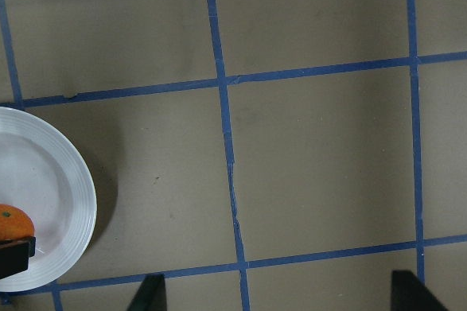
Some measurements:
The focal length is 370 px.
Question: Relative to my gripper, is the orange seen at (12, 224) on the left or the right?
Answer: left

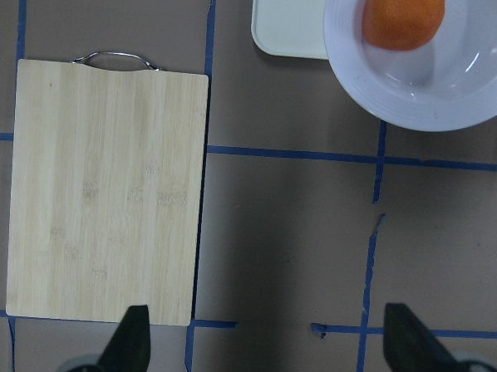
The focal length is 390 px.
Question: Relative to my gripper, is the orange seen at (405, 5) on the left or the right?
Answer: right

